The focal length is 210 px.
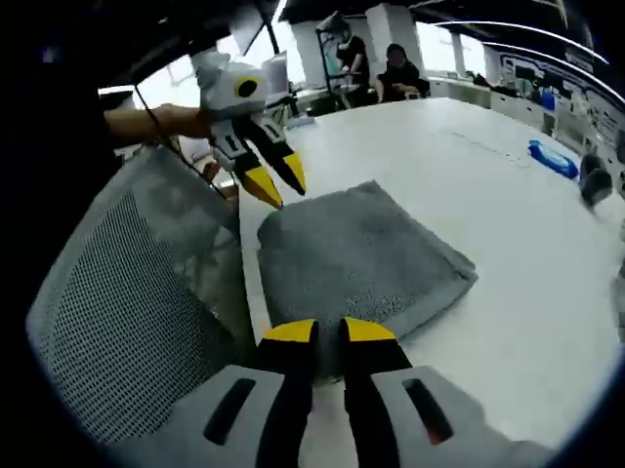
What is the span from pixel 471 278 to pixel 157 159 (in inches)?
15.60

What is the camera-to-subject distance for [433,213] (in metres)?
0.249

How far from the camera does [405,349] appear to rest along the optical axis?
0.141m

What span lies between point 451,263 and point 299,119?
2.458 feet

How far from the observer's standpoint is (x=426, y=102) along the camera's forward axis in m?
0.793

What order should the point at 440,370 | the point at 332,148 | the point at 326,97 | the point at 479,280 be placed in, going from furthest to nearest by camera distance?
the point at 326,97
the point at 332,148
the point at 479,280
the point at 440,370

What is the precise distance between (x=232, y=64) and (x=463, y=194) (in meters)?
0.352

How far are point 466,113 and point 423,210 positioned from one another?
0.735m

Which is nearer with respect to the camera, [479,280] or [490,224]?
[479,280]

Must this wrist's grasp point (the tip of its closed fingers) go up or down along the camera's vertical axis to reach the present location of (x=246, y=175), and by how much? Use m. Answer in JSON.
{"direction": "up", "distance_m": 0.106}

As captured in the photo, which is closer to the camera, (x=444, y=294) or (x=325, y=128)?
(x=444, y=294)

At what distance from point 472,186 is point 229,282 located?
1.260 ft

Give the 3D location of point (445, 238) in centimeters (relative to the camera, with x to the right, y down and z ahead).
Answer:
(14.4, 1.3, 21.5)

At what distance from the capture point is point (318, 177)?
37.6cm

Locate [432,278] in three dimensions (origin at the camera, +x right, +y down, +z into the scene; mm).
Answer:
(83, 39, 139)

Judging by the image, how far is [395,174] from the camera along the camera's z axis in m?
0.335

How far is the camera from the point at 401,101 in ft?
2.727

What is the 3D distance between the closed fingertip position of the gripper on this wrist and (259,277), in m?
0.133

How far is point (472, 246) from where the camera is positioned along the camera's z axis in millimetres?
196

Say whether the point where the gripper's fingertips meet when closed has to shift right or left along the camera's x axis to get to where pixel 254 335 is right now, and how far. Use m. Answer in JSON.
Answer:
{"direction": "left", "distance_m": 0.080}

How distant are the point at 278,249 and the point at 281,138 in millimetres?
128

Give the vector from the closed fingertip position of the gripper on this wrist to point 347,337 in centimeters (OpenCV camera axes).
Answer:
(0.0, -0.2, -3.8)

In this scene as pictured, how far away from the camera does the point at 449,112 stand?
2.062 ft

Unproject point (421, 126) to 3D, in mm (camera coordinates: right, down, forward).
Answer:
(290, -301, 514)

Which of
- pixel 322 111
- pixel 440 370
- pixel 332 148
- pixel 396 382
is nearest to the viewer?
pixel 396 382

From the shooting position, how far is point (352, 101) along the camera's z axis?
209.2 centimetres
